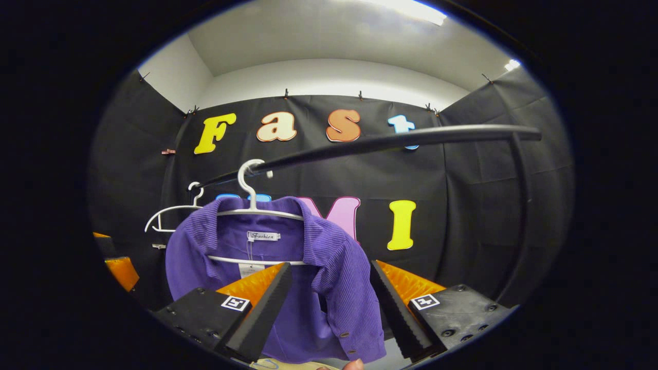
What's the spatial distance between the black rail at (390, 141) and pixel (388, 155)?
Approximately 76.6 centimeters.
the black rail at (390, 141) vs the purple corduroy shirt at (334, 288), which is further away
The purple corduroy shirt lies farther out.
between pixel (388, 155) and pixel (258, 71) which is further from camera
Pixel (258, 71), by depth.
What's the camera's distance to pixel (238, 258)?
It's roughly 22.0 centimeters from the lens.
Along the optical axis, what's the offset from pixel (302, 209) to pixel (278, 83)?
95.2 centimeters more distance.
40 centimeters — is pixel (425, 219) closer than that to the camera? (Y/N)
N.
